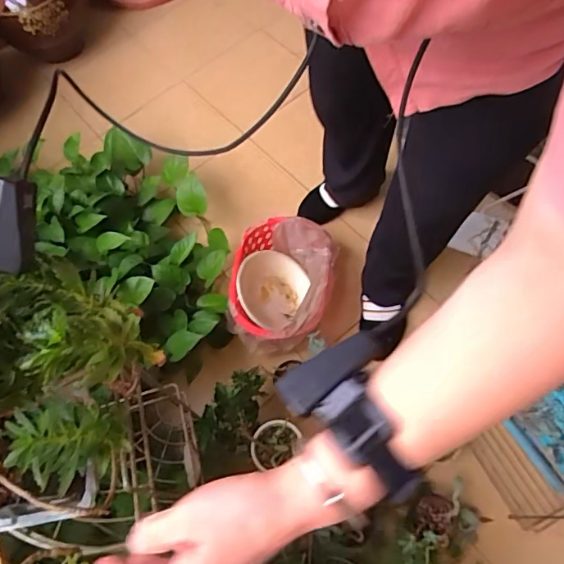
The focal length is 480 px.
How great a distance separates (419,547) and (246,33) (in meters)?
1.398

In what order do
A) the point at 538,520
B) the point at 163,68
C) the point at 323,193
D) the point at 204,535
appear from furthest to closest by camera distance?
1. the point at 163,68
2. the point at 323,193
3. the point at 538,520
4. the point at 204,535

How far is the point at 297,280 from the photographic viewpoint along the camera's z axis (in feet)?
3.445

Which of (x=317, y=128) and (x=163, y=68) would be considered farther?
(x=163, y=68)

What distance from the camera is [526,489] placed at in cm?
83.7

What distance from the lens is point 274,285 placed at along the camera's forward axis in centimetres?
103.6

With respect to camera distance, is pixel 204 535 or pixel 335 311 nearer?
pixel 204 535

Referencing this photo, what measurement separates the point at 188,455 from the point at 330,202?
641mm

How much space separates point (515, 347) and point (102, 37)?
63.19 inches

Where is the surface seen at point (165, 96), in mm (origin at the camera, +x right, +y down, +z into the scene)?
(-335, -532, 1388)

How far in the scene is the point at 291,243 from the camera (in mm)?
1045

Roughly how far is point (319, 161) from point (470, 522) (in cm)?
81.8

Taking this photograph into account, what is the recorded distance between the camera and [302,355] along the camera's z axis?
100.8 centimetres

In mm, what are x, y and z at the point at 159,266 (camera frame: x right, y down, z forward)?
(-246, -30, 974)

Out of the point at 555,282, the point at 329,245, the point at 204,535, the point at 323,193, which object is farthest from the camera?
the point at 323,193

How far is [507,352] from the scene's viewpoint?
0.252m

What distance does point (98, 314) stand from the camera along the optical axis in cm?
42.5

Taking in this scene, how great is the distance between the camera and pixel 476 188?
60.9 centimetres

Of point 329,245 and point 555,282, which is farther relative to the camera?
point 329,245

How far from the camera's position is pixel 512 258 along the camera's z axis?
0.838 ft

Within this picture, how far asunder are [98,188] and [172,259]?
0.286 m

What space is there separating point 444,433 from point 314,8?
0.230 metres

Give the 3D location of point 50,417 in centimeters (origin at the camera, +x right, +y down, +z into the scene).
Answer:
(-16.8, 9.9, 35.2)
